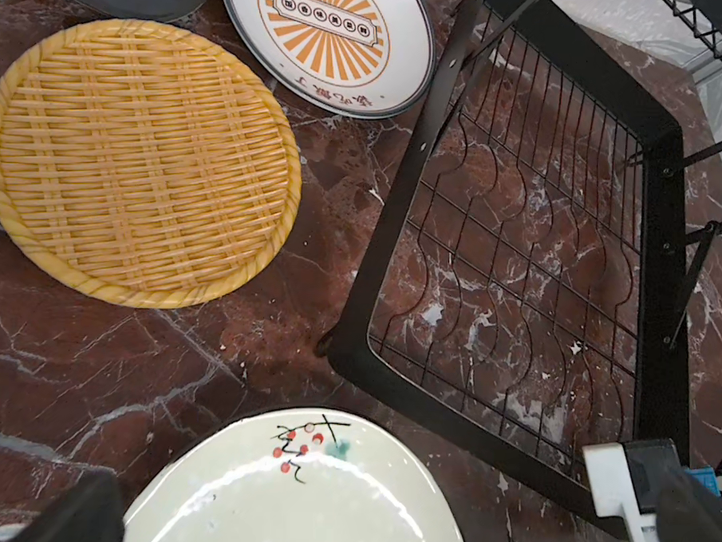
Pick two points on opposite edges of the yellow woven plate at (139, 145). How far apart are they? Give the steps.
Real size ≈ 17.5 cm
Opposite edges: (77, 289), (203, 38)
Size in the image = sqrt((203 - 77)^2 + (289 - 38)^2) = 281 px
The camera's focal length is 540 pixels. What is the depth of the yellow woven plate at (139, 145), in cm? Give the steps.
Depth = focal length * real size / size in the image = 540 * 17.5 / 281 = 33.6 cm
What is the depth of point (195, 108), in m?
0.36
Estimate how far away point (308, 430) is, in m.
0.30
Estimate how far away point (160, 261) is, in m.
0.31
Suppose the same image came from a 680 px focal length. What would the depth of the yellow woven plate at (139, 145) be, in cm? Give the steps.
Depth = focal length * real size / size in the image = 680 * 17.5 / 281 = 42.3 cm
